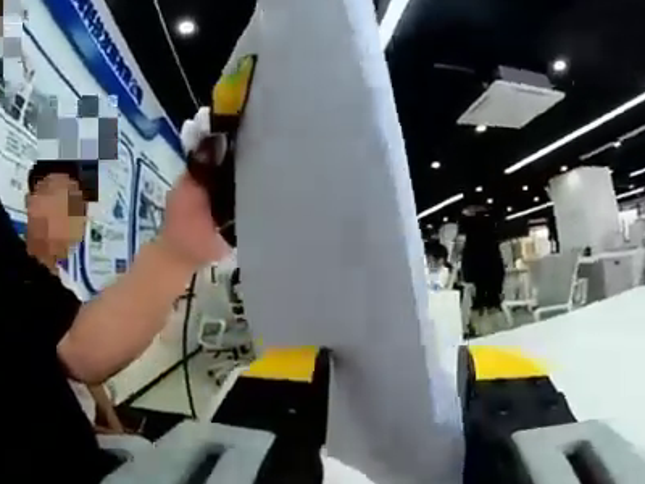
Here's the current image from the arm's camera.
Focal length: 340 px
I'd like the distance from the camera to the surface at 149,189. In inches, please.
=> About 106.9 in from the camera.
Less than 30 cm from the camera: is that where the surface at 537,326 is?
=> no
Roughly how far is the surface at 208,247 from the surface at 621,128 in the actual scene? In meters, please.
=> ~5.759 m
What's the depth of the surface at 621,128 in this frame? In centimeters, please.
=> About 343.3 cm from the camera.
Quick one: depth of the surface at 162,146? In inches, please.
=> The depth is 116.8 in.
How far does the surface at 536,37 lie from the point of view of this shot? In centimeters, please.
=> About 219.6 cm from the camera.
